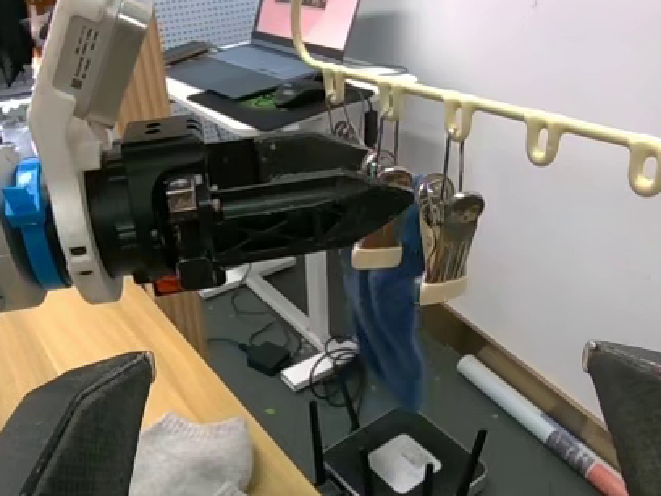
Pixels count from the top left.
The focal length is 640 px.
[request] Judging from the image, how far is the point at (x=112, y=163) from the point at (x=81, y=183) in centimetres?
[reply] 1.4 cm.
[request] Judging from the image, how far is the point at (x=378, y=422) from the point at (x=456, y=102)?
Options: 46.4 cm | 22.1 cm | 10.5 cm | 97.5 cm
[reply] 97.5 cm
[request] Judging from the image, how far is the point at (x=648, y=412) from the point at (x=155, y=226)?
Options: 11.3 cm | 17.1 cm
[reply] 17.1 cm
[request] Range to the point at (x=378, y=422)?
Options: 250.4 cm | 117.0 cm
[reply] 117.0 cm
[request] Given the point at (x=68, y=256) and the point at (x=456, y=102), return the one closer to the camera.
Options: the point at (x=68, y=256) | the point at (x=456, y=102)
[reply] the point at (x=68, y=256)
